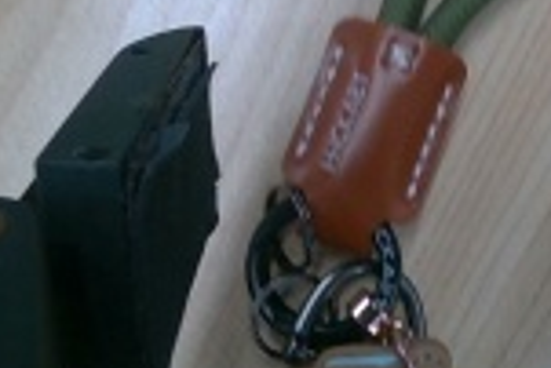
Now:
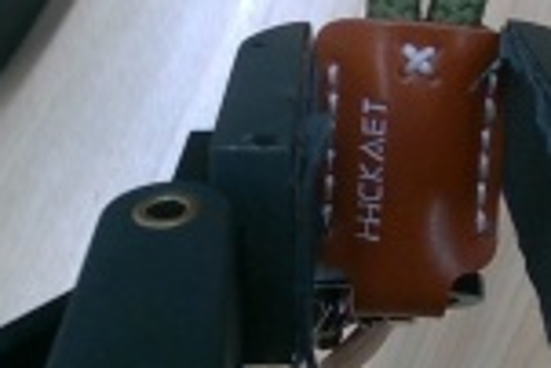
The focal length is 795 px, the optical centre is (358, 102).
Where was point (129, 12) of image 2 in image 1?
out of view
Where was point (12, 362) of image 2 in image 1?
on the gripper
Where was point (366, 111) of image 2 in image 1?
moved
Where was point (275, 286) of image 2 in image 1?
on the gripper
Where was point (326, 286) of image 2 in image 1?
on the gripper
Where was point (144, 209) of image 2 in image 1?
on the gripper
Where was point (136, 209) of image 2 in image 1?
on the gripper
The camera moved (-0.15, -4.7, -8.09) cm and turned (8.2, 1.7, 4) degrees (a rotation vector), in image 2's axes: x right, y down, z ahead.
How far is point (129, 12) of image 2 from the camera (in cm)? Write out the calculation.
Match in image 1: out of view, so can't triangulate
Depth ≈ 25.2 cm
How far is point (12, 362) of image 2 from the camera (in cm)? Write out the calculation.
Match in image 1: it moves with the camera, so can't triangulate
Depth ≈ 6.8 cm
